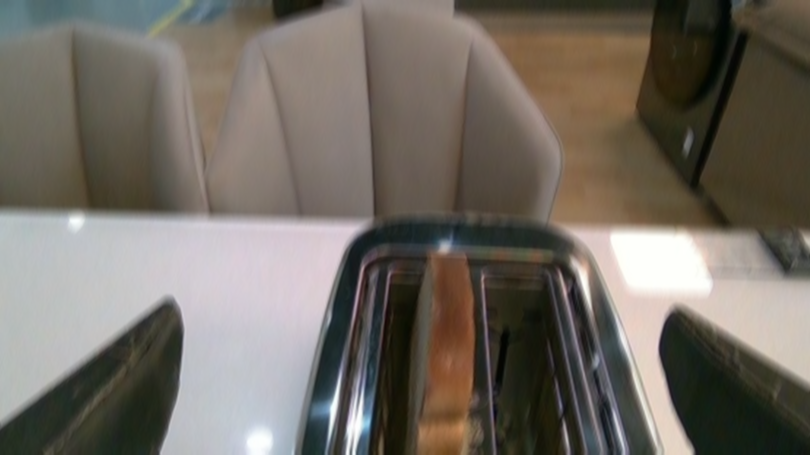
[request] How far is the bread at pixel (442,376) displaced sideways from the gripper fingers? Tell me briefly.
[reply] From here, 1.9 centimeters to the right.
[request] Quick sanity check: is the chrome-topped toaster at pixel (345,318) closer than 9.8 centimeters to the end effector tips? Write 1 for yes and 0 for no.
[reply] 0
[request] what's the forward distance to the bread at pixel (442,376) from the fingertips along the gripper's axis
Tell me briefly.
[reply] Roughly 8.3 centimeters ahead of the tips.
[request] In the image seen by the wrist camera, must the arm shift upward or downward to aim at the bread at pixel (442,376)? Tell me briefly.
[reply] Down, as the camera sees it.
